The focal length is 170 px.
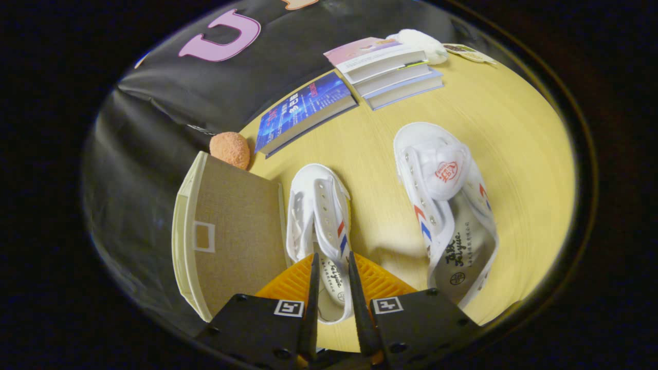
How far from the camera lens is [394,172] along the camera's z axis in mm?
222

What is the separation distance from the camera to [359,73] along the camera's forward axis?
207mm

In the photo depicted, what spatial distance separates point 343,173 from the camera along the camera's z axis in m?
0.264

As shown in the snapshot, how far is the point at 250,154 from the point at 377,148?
0.379 metres

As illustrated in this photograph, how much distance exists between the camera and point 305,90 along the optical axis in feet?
1.175

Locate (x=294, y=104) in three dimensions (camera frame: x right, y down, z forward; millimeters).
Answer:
(-95, -246, 353)

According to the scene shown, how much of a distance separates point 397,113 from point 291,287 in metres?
0.306

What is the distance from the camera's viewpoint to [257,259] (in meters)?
0.206

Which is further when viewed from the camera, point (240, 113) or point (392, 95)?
point (240, 113)

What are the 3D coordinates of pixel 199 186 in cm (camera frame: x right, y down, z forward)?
(-16.9, -0.7, 16.3)

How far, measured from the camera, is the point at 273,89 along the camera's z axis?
527mm

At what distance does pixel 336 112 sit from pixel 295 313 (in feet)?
1.174

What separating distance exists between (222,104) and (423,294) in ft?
2.742

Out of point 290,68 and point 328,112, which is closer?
point 328,112

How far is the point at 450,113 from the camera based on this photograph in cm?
19.3

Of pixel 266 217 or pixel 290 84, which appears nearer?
pixel 266 217

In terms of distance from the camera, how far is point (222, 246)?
16.5 cm

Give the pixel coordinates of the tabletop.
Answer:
[514, 128]
